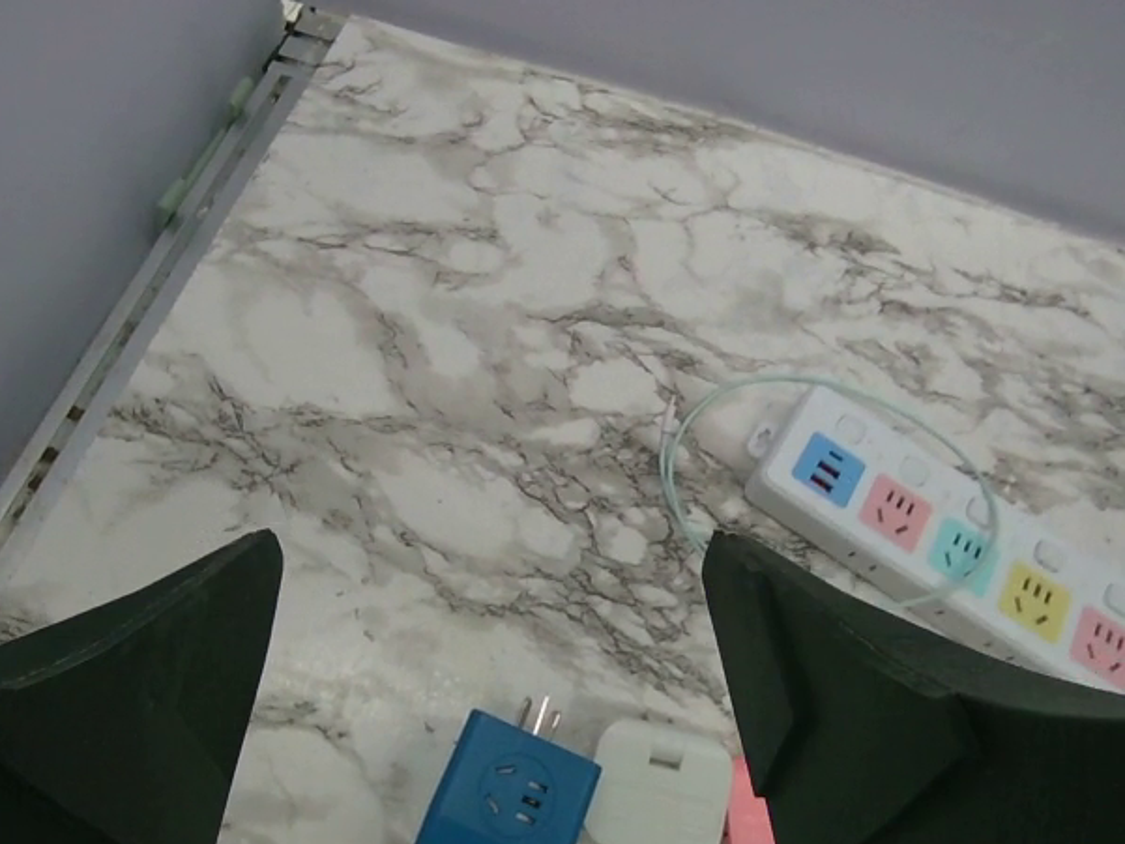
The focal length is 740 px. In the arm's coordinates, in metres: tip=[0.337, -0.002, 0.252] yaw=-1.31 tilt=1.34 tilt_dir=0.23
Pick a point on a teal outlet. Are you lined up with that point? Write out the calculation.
Teal outlet: pixel (961, 547)
Spot straight below the gripper: (455, 710)
Offset right in the image ≈ 0.267 m
Offset up in the image ≈ 0.083 m
Image right, in the arm's axes = (cos(yaw), sin(yaw)) = (cos(-1.31), sin(-1.31)) = (0.258, -0.966)
Image up, in the arm's axes = (-sin(yaw), cos(yaw)) = (0.966, 0.258)
Move = offset right × image right + offset up × image up = 0.267 × (0.258, -0.966) + 0.083 × (0.966, 0.258) = (0.149, -0.237) m
New position = tip + move = (0.337, -0.002) + (0.149, -0.237) = (0.486, -0.239) m
Length of the move = √(0.149² + (-0.237)²) = 0.280 m
Lined up (within 0.02 m)? 0.280 ≥ 0.02, so no
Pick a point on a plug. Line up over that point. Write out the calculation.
Plug: pixel (511, 800)
Spot straight below the gripper: (455, 710)
Offset right in the image ≈ 0.022 m
Offset up in the image ≈ -0.042 m
Image right, in the arm's axes = (cos(yaw), sin(yaw)) = (cos(-1.31), sin(-1.31)) = (0.258, -0.966)
Image up, in the arm's axes = (-sin(yaw), cos(yaw)) = (0.966, 0.258)
Move = offset right × image right + offset up × image up = 0.022 × (0.258, -0.966) + (-0.042) × (0.966, 0.258) = (-0.035, -0.032) m
New position = tip + move = (0.337, -0.002) + (-0.035, -0.032) = (0.302, -0.034) m
Length of the move = √((-0.035)² + (-0.032)²) = 0.047 m
Lined up before the move (within 0.02 m)? 0.047 ≥ 0.02, so no
